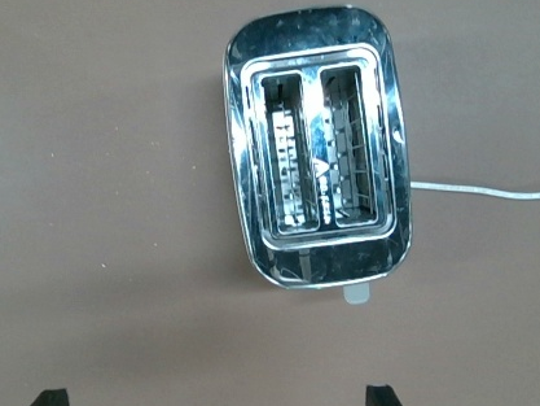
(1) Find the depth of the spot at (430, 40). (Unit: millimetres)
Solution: It's roughly 616 millimetres from the lens.
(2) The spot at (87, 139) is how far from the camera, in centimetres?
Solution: Its depth is about 62.6 centimetres.
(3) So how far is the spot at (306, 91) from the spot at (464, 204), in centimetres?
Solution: My estimate is 29.6 centimetres.
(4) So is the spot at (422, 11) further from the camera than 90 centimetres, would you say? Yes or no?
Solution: No
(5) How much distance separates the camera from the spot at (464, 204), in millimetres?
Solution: Looks like 627 millimetres.
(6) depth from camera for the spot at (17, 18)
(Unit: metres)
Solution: Estimated at 0.617 metres.
